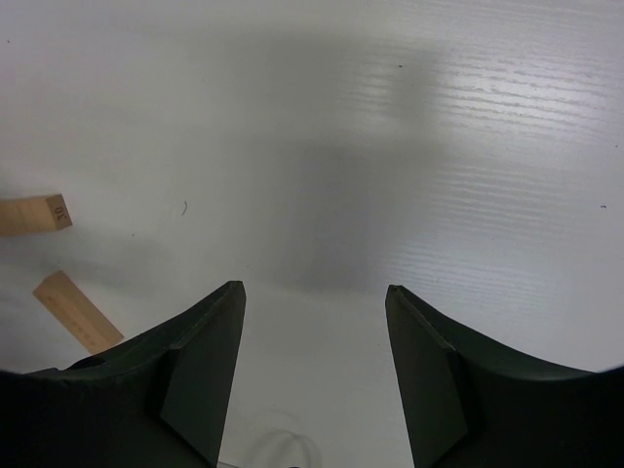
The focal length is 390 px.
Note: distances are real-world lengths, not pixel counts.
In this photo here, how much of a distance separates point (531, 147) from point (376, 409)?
0.207 meters

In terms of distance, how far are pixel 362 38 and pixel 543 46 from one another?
89 millimetres

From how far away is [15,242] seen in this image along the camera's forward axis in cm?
30.6

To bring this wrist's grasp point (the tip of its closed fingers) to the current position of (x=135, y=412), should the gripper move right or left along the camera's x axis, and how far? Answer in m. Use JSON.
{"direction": "left", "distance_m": 0.027}

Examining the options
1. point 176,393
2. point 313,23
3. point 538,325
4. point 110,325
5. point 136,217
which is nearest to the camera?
point 176,393

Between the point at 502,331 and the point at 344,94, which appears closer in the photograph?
the point at 344,94

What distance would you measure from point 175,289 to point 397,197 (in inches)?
6.91

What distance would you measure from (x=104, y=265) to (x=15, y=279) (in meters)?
0.097

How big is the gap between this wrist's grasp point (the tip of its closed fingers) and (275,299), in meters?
0.126

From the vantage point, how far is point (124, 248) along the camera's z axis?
283mm

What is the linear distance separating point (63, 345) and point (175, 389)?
330mm

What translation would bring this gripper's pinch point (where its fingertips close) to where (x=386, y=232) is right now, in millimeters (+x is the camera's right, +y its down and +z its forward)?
(44, -25, 86)

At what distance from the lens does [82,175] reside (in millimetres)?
269

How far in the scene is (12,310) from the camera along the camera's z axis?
1.098ft

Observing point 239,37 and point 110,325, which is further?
point 110,325

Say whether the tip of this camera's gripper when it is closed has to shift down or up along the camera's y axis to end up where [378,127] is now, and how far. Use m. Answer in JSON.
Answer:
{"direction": "up", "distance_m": 0.084}

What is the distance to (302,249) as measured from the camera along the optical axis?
0.251 m

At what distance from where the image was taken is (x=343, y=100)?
214 mm

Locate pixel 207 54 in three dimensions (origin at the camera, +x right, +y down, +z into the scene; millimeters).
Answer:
(-65, -107, 221)

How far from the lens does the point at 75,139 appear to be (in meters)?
0.260

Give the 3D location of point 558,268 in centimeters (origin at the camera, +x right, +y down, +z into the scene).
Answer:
(13.8, 1.7, 22.0)

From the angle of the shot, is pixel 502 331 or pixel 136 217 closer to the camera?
pixel 502 331

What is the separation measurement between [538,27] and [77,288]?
1.166 ft

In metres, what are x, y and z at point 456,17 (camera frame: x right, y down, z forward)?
(0.068, -0.110, 0.188)

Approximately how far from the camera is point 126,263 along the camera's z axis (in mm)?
288

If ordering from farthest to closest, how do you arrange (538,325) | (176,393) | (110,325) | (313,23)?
(110,325) > (538,325) > (313,23) > (176,393)

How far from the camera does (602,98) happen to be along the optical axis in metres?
0.187
